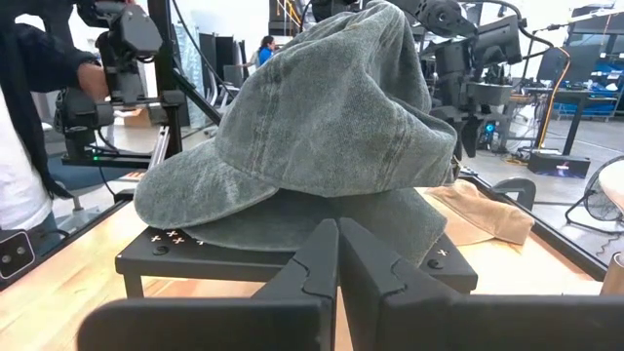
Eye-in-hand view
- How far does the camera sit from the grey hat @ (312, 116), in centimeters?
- 16.3 cm.
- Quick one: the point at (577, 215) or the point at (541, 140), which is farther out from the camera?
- The point at (541, 140).
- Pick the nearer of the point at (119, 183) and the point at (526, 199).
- The point at (526, 199).
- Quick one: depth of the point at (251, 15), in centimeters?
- 500.0 cm.
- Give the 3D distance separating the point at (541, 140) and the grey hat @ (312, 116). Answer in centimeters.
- 484.2 cm.
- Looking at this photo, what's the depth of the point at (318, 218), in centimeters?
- 20.2 cm.
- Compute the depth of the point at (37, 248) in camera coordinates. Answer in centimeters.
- 39.8 cm.
